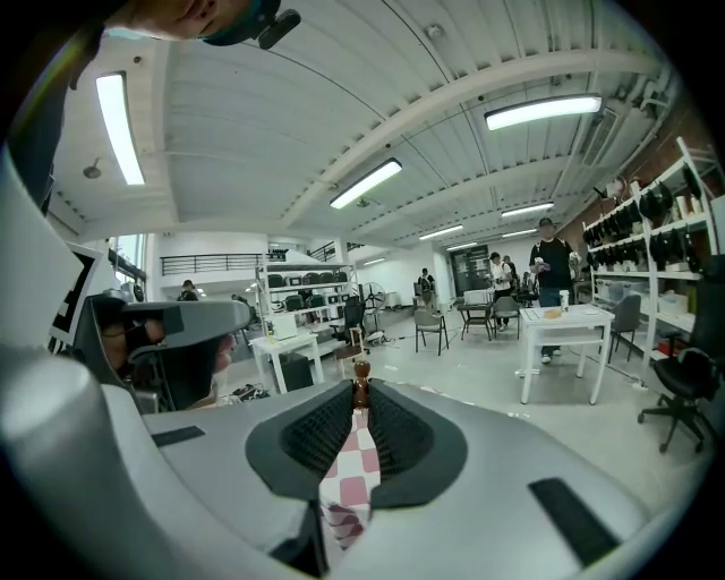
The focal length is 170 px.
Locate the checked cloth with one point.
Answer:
(347,486)

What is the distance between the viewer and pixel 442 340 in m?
3.143

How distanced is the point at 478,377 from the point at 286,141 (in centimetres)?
347.0

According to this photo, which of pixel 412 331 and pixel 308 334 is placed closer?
pixel 308 334

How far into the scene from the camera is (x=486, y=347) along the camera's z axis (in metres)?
2.416

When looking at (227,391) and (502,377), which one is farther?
(227,391)

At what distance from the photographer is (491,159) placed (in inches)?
71.98

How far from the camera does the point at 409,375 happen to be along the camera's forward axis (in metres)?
2.136

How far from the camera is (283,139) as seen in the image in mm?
1338

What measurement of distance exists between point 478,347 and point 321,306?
2.894m

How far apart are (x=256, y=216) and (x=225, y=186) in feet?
3.387

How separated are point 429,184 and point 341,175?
65.06 inches

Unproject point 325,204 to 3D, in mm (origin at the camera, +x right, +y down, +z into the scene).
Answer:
(-685, -1613, 2917)

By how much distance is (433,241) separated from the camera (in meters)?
4.707

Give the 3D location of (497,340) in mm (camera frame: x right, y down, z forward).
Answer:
(2424, 877, 2534)

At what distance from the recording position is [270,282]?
250.5cm

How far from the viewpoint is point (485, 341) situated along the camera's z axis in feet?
8.636
